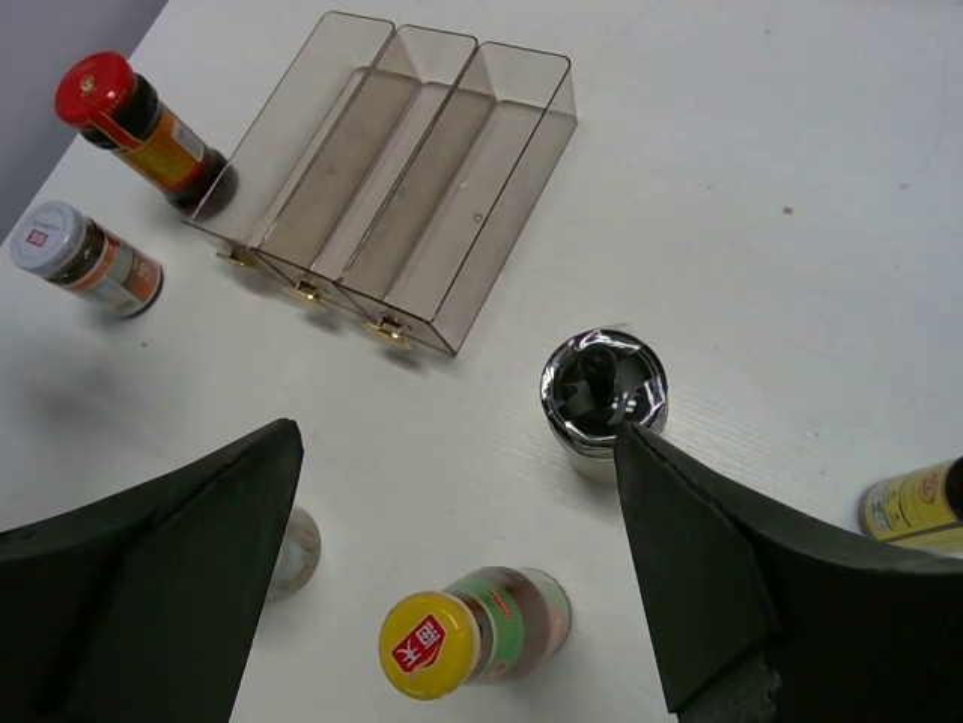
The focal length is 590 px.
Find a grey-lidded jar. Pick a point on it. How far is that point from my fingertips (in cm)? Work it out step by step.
Where the fingertips would meet: pixel (457, 436), depth ≈ 14.9 cm
Grey-lidded jar: pixel (604, 380), depth ≈ 26.3 cm
Ahead = object depth - fingertip depth = 26.3 - 14.9 = 11.4 cm
Right of the fingertips ≈ 6.1 cm
Down from the fingertips ≈ -1.2 cm
Distance = √(ahead² + right² + down²) = √(11.4² + 6.1² + (-1.2)²) = 13.0 cm
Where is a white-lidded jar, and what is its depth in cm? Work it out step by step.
Position in the image: (57, 244)
Edge pixels: (71, 292), (103, 228)
Size in the image = √((103 - 71)² + (292 - 228)²) = 72 px
Physical size ≈ 5.7 cm
Depth = focal length × physical size / size in the image = 590 × 5.7 / 72 = 46.7 cm
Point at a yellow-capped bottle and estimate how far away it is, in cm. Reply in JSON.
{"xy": [500, 621], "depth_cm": 22.8}
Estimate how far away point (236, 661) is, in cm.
11.3
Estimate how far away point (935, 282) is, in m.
0.367
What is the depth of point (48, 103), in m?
0.641
